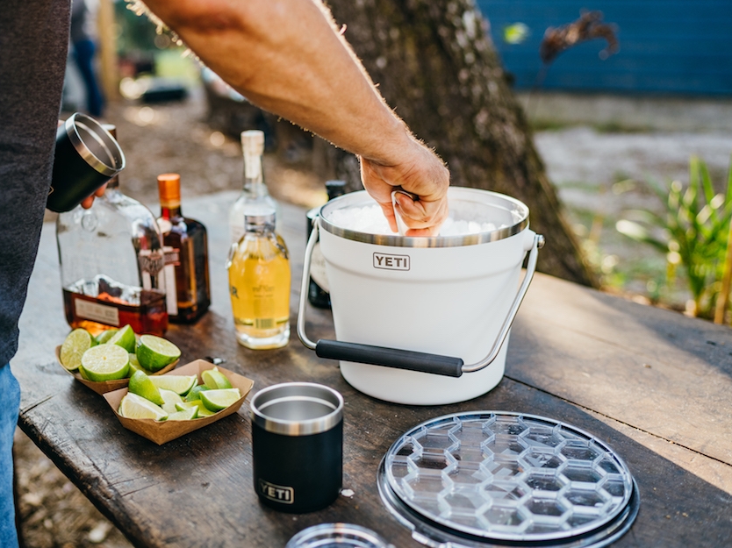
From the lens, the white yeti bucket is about 43 in away.
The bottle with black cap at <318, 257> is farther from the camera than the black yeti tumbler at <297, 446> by 18 in.
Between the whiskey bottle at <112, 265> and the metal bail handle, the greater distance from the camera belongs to the whiskey bottle.
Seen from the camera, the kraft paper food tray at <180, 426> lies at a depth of 43 in.
